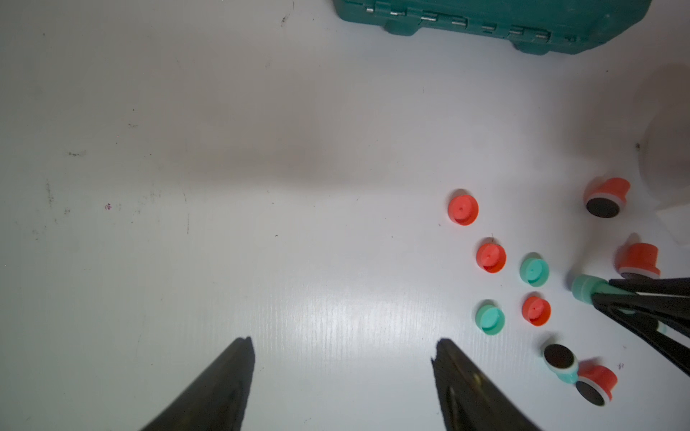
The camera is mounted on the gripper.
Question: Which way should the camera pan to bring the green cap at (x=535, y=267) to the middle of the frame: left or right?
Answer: Right

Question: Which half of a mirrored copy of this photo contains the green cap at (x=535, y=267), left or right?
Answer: Left

